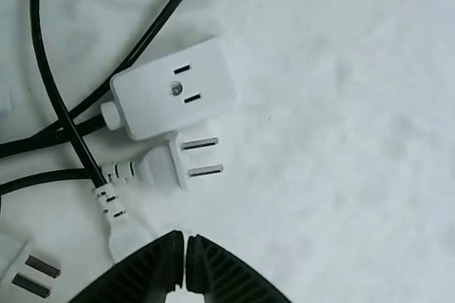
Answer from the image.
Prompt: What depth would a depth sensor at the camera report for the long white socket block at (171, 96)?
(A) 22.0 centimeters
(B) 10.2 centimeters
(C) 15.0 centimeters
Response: C

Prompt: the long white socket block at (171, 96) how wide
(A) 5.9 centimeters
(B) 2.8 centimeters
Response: B

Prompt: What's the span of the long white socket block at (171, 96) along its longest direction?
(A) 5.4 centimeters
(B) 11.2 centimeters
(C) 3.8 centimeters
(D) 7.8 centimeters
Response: A

